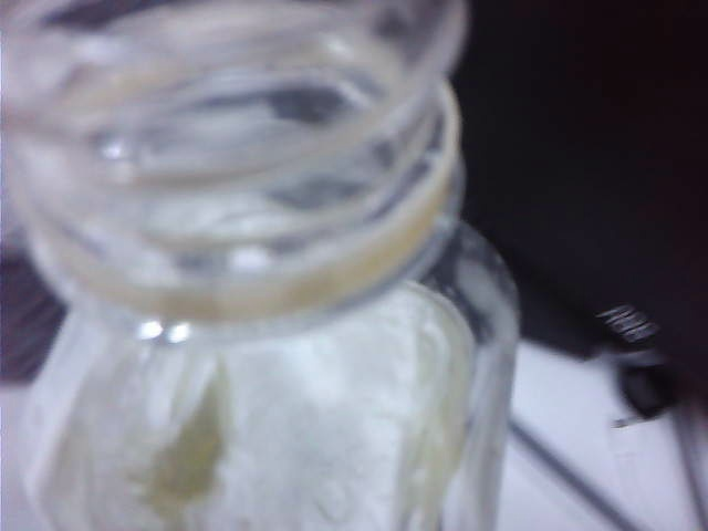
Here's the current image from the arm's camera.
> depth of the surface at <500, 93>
25.4 centimeters
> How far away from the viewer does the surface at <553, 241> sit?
28.0 centimeters
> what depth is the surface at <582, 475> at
31.5 centimeters
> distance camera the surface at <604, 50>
21.7 centimeters
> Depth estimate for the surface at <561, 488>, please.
30.7 centimeters
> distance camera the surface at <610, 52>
21.7 centimeters
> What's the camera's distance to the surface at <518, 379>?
34.5 centimeters
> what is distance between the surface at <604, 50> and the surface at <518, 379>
21.3 centimeters
